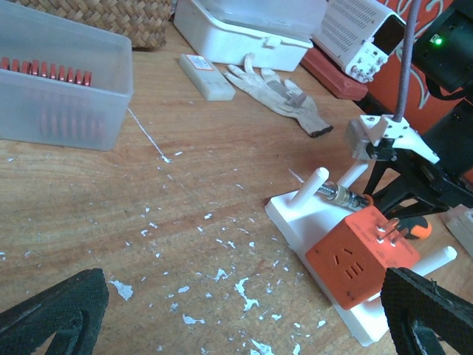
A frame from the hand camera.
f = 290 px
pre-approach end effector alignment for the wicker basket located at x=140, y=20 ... Left: 14.1 cm, up: 10.1 cm.
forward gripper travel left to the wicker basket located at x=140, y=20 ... 36.8 cm.
